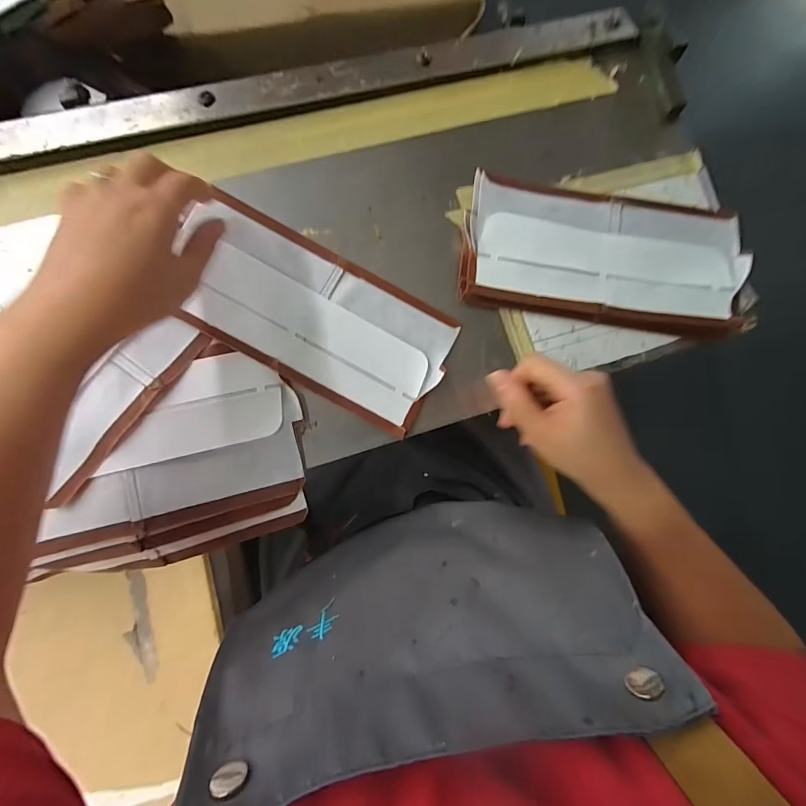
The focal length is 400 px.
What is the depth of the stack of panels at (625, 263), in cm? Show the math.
Opposite edges: (463, 235), (748, 280)
Actual size: about 24.3 cm
Size in the image = sqrt((748 - 463)^2 + (280 - 235)^2) = 289 px
Distance = focal length * actual size / size in the image = 400 * 24.3 / 289 = 33.6 cm
